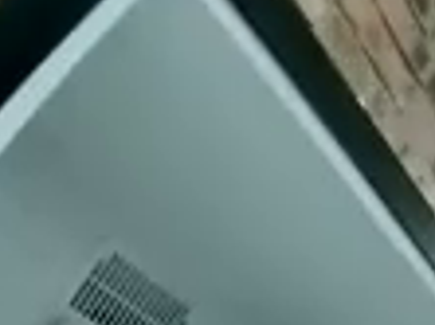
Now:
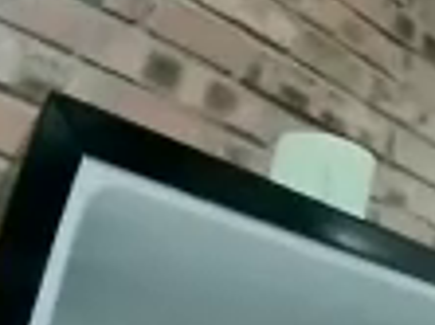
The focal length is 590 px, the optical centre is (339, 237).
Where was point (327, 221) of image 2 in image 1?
[377, 158]
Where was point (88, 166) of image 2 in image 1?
out of view
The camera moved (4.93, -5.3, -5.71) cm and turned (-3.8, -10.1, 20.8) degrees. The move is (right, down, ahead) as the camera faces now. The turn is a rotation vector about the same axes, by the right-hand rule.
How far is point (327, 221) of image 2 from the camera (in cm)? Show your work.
Match in image 1: (377, 158)
Lens distortion: small
With the camera's turn undone = (377, 158) rotated by (3.8, 10.1, -20.8) degrees = (443, 88)
Shift in y = 88 - 221 = -133 px
Pixels from centre = 88 - 237 = -149 px
Depth = (focal length × move down - pixels from centre × move ahead) / shift = (590 × (-5.3) - (-149) × (-5.71)) / (-133) = (-3127 - 850.79) / (-133) = -3977.79 / (-133) = 29.9 cm
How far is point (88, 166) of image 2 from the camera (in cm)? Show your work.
Match in image 1: out of view, so can't triangulate
Depth ≈ 23.1 cm
